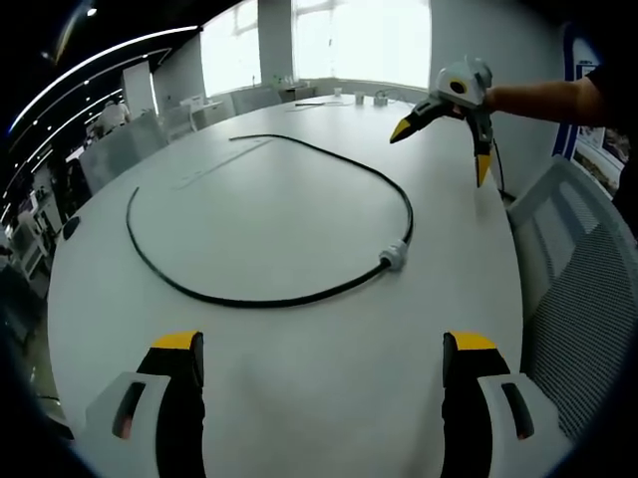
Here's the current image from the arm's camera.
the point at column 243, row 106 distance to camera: 274.1 cm
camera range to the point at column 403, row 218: 26.0 cm
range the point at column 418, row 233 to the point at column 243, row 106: 359.3 cm
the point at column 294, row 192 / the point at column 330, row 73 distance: 270.9 cm
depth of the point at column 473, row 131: 23.1 cm
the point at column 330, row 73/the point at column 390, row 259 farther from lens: the point at column 330, row 73
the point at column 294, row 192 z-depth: 31.0 cm
